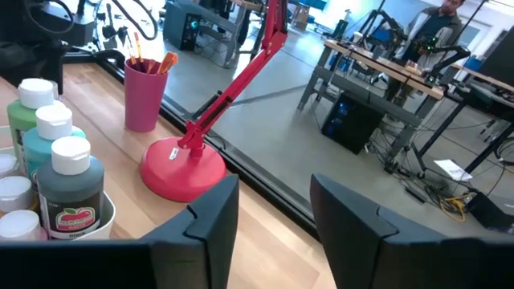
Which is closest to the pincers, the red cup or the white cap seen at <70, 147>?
the white cap
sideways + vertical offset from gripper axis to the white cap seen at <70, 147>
16.3 cm to the left; 2.3 cm down
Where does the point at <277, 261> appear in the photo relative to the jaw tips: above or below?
below
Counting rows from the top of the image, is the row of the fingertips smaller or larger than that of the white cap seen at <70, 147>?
larger
